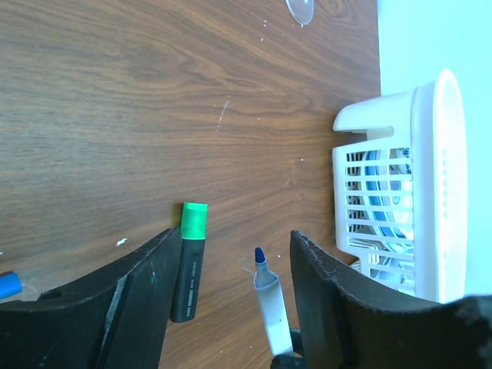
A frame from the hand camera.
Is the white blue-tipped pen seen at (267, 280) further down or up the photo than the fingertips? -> Down
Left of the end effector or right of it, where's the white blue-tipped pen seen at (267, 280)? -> Right
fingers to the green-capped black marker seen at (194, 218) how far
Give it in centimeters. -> About 12.4cm
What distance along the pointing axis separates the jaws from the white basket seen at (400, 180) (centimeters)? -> About 19.6cm
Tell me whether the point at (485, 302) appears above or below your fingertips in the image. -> Below
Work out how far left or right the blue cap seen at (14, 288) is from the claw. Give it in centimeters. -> 12.9cm to the left
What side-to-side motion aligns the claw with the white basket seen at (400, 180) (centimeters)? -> 21.5cm to the right
